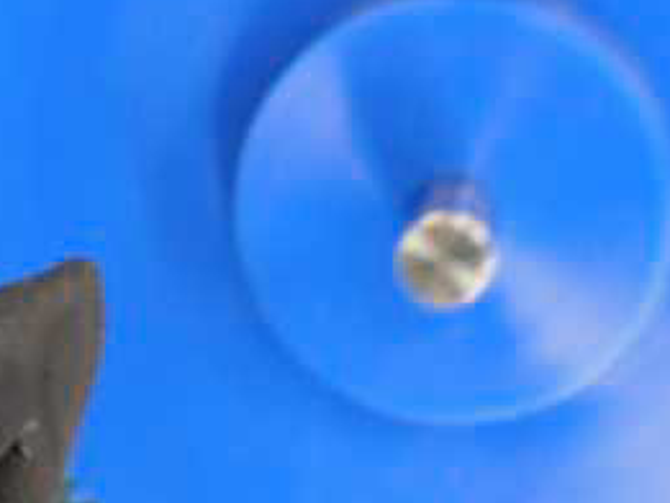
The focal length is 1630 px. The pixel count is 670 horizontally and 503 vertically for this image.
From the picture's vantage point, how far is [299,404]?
23.4 cm

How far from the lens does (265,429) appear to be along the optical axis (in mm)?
237

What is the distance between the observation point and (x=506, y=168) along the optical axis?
0.211 meters

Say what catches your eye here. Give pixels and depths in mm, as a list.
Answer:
- shaft [445,250]: 198 mm

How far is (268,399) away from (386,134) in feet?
0.151

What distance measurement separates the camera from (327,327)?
0.222 m

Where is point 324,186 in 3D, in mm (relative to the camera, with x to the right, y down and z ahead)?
(-1, -9, 215)

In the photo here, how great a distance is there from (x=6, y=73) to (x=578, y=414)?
9.2 cm

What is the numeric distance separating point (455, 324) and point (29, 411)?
0.275 ft

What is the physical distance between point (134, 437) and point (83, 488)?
13mm

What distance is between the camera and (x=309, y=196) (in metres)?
0.216

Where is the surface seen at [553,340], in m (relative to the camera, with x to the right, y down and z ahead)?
(0.029, 0.012, 0.219)

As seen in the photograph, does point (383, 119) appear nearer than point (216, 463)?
Yes

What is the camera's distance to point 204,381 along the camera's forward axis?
9.28 inches

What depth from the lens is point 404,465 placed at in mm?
236

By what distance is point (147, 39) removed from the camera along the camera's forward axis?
220 millimetres

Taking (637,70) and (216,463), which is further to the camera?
(216,463)
